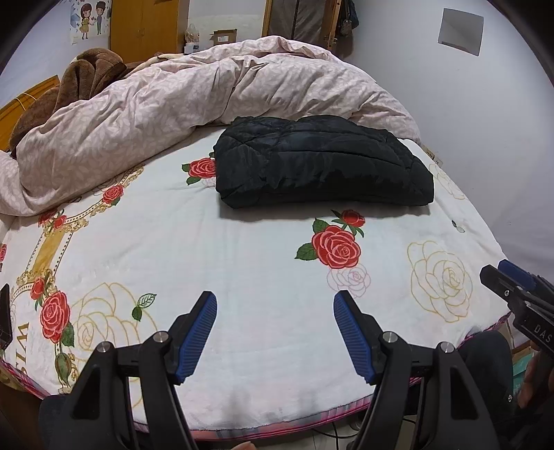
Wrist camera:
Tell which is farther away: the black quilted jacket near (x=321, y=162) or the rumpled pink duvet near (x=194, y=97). The rumpled pink duvet.
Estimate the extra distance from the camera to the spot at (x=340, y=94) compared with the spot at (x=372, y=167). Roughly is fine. 0.19 m.
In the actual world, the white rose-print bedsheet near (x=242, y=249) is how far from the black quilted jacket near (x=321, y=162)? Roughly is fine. 0.20 m.
